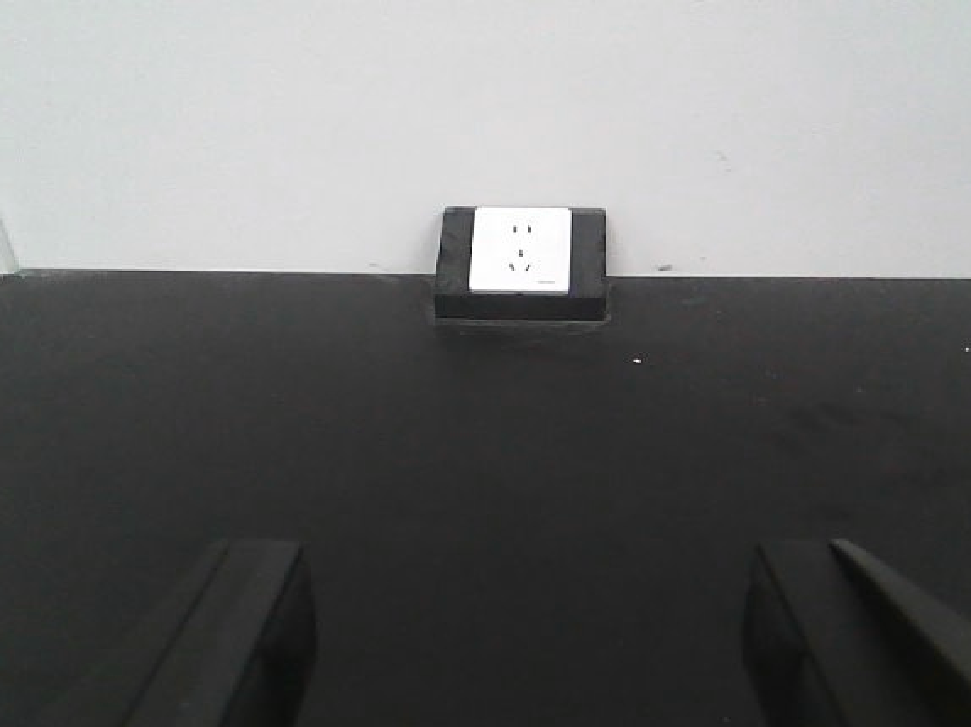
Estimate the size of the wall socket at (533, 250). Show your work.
Actual size ≈ 8.5 cm
Opposite edges: (473, 249), (571, 251)
Apparent size = √((571 − 473)² + (251 − 249)²) = 98 px
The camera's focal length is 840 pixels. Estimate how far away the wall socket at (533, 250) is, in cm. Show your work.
Distance from the camera = focal length × actual size / apparent size = 840 × 8.5 / 98 = 72.9 cm
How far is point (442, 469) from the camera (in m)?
0.559
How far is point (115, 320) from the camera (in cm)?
72.9
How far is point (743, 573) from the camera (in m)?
0.477
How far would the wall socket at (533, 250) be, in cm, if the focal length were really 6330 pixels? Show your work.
Distance from the camera = focal length × actual size / apparent size = 6330 × 8.5 / 98 = 549.0 cm
